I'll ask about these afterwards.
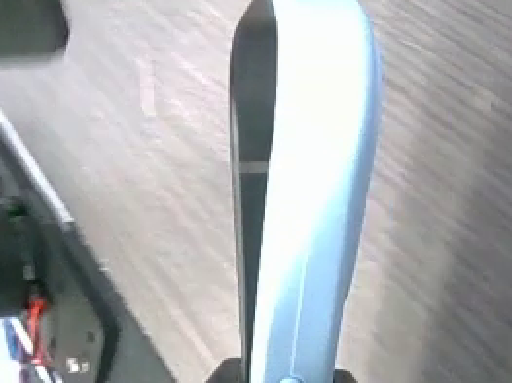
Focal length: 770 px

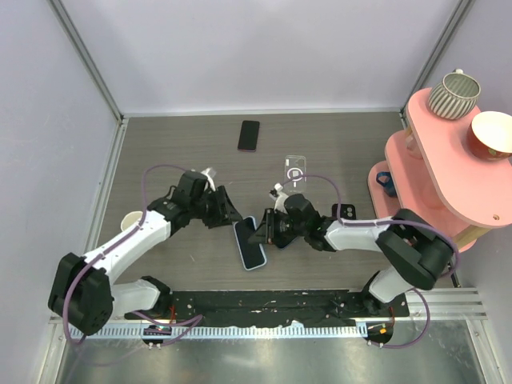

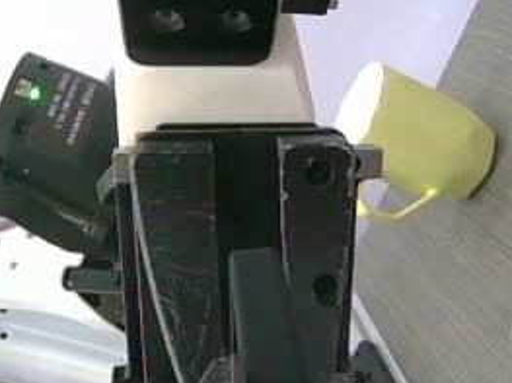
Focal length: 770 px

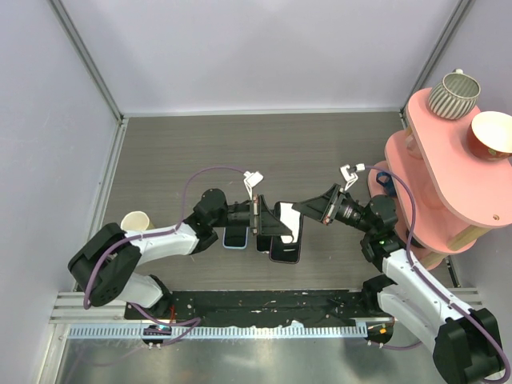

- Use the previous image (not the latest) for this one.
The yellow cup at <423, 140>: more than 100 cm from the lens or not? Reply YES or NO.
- NO
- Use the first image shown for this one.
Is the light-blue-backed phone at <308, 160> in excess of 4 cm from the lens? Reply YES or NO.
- YES
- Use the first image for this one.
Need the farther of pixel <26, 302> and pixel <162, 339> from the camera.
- Pixel <26, 302>.
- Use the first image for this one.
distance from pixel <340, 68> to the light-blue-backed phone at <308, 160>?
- Around 1.1 cm.
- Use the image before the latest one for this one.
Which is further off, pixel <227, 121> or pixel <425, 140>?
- Pixel <425, 140>, I'd say.
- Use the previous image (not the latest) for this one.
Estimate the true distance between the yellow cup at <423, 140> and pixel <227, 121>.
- approx 36.5 cm
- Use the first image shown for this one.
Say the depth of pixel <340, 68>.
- Its depth is about 9.0 cm.
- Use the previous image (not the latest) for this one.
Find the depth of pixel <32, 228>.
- The depth is 32.5 cm.
